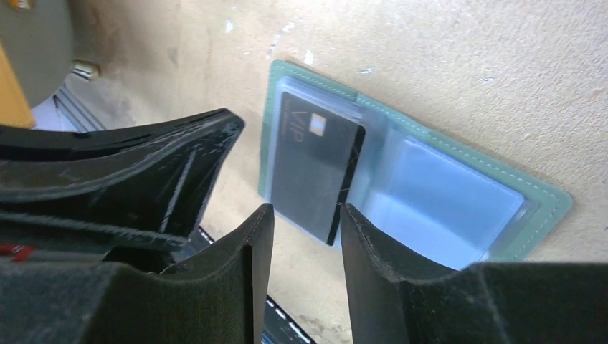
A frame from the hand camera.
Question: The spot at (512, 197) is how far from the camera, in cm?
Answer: 12.3

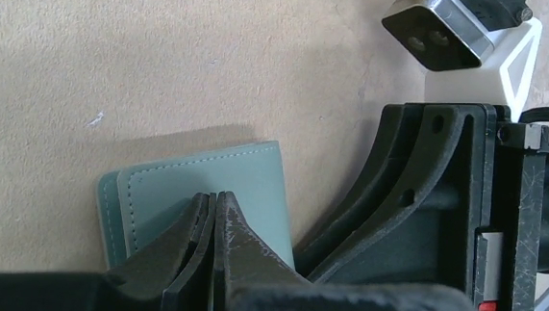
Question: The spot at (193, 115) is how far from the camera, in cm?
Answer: 16.7

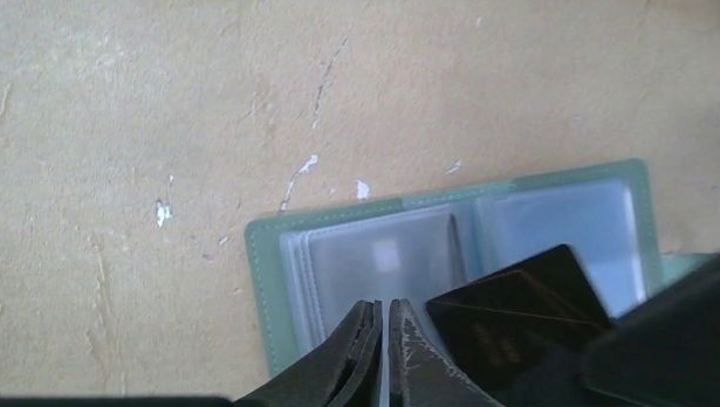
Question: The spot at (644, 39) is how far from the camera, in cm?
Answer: 20.4

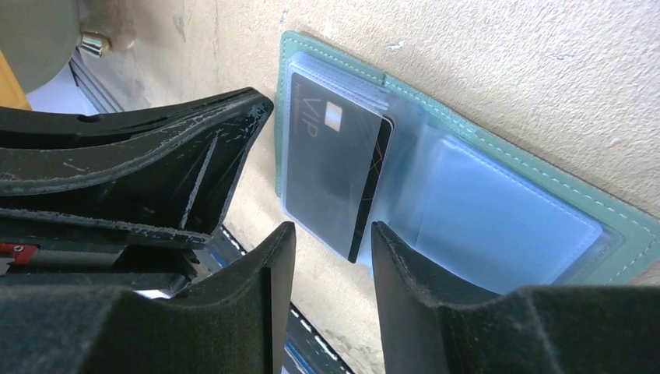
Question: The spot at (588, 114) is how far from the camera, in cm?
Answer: 9.3

